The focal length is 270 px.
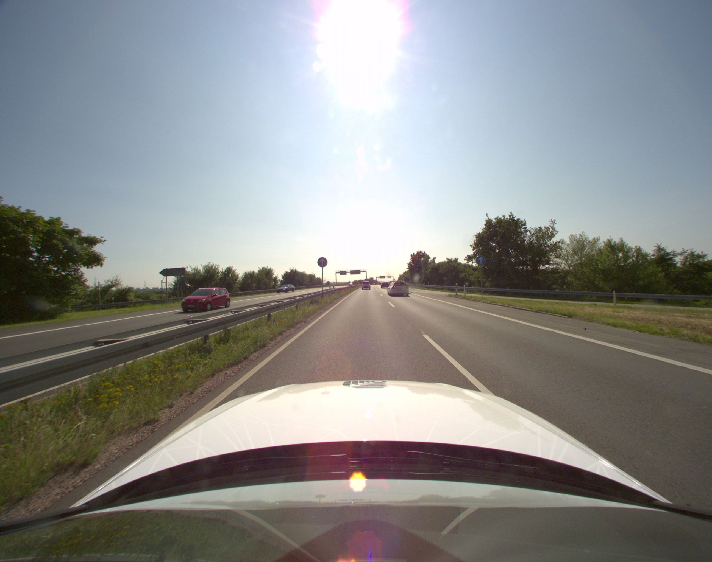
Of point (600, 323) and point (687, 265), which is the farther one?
point (687, 265)

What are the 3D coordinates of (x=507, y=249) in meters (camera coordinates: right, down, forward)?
(17.08, -3.42, 31.15)

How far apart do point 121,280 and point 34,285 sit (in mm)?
21289

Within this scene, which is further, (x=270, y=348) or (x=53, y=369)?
(x=270, y=348)

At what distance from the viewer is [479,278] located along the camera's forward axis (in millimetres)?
34434

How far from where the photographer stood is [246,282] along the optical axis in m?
53.3

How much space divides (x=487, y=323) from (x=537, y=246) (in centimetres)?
2586

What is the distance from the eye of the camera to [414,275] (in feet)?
225

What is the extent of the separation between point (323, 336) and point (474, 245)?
3357cm

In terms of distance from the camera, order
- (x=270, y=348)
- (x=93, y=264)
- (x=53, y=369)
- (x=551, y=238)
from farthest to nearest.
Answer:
1. (x=551, y=238)
2. (x=93, y=264)
3. (x=270, y=348)
4. (x=53, y=369)

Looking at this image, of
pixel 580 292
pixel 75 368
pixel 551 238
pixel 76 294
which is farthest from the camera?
pixel 551 238

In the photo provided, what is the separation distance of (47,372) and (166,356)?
2.87 metres

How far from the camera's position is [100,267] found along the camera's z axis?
59.8 ft

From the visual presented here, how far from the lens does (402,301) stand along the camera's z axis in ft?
64.1

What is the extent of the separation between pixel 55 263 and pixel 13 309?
11.5 feet

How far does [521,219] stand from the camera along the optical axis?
3330cm

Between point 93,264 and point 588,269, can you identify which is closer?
point 93,264

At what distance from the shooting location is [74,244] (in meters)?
15.6

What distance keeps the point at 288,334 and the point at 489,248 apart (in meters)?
31.9

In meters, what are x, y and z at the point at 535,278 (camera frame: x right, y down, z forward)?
(19.84, -0.07, 30.31)

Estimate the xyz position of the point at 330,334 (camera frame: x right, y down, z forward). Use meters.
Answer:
(-0.86, 1.55, 7.62)

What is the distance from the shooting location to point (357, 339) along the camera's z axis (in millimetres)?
6856

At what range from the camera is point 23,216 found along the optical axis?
14851 mm
